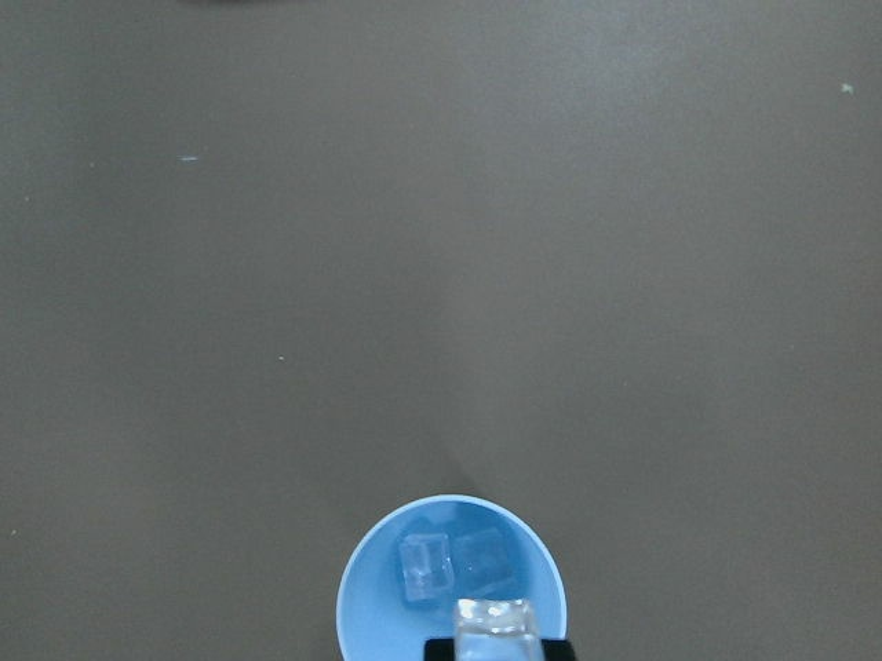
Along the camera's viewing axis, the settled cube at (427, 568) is 28.0 cm out.
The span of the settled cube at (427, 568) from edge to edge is 2.1 cm.
